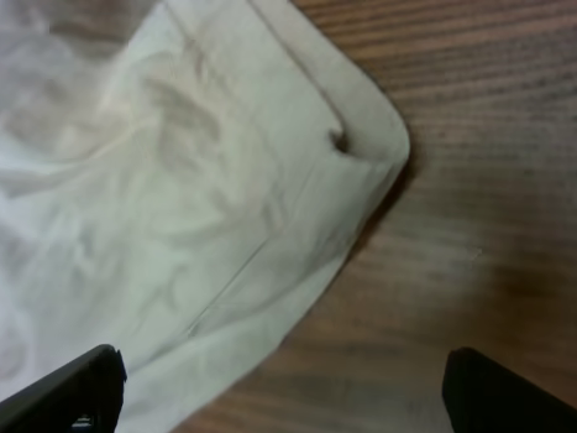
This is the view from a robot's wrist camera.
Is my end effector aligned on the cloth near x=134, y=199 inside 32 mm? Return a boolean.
False
